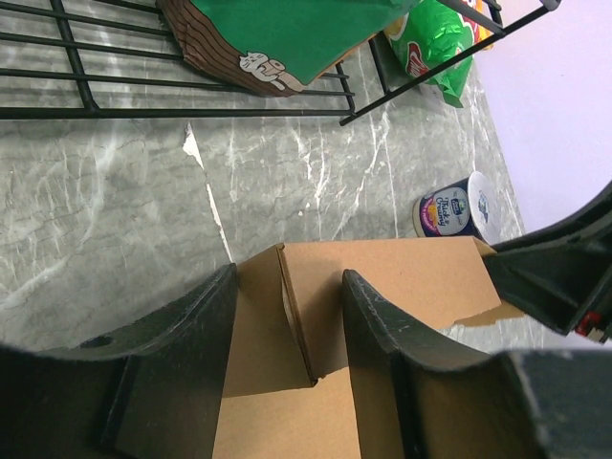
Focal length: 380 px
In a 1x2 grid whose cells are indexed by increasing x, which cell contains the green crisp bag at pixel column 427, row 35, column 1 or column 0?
column 1
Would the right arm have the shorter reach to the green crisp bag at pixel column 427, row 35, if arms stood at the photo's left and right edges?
yes
